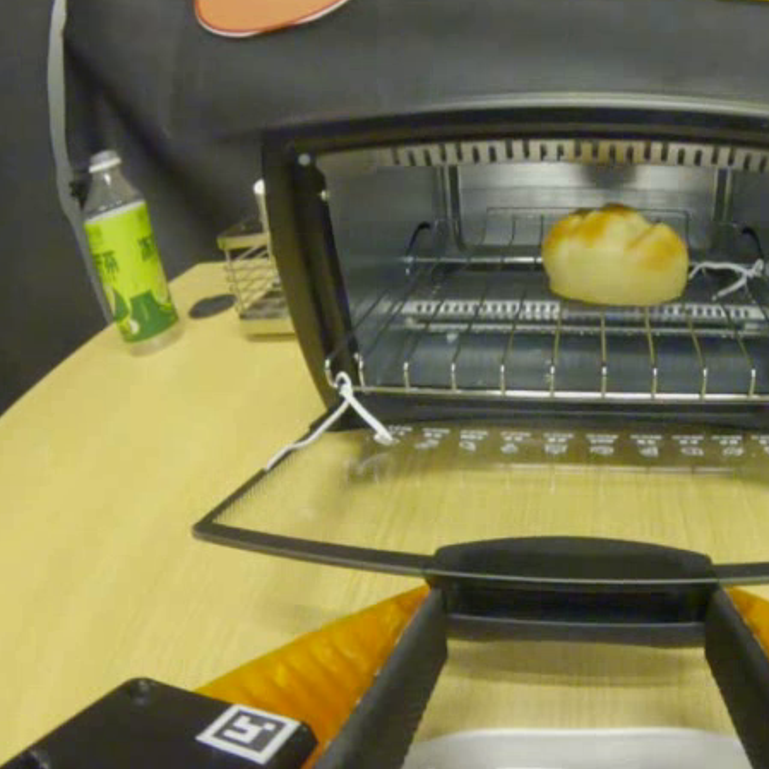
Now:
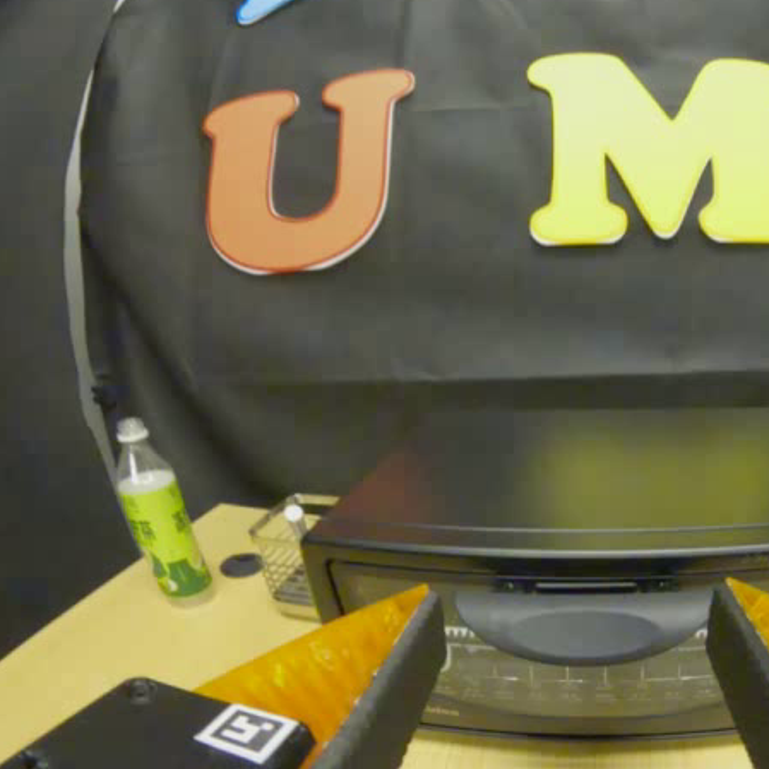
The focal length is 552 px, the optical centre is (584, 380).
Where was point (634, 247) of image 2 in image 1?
out of view
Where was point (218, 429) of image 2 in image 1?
[192, 182]
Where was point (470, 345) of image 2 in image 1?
[461, 76]
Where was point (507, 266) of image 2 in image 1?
[503, 4]
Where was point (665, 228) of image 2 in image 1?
out of view
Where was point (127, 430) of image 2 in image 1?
[98, 161]
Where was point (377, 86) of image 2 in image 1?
out of view
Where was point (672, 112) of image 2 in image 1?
out of view
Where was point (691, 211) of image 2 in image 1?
out of view
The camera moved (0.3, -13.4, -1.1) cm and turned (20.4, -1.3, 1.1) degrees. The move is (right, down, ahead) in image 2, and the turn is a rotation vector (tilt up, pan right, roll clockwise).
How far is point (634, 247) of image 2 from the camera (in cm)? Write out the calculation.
In image 1: out of view, so can't triangulate
Estimated depth ≈ 62.5 cm
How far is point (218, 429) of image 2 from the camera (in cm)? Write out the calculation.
In image 1: (192, 182)
Lens distortion: too large to triangulate
Estimated depth ≈ 62.2 cm
